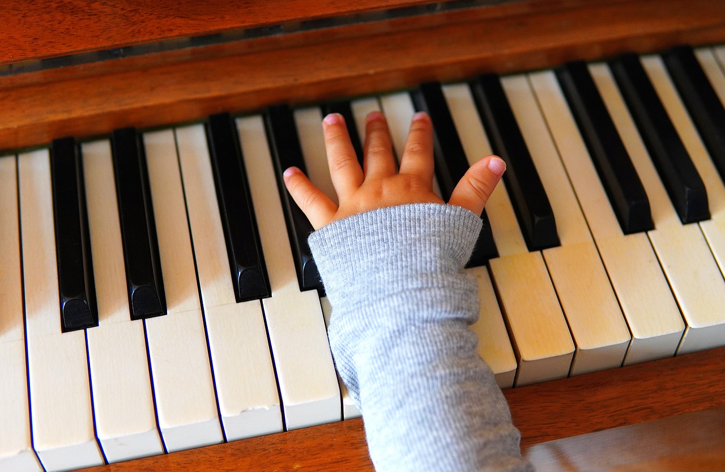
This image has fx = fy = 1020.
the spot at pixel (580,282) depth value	44.1 cm
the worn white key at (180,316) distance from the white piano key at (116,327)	2.7 cm
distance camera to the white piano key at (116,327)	42.2 cm
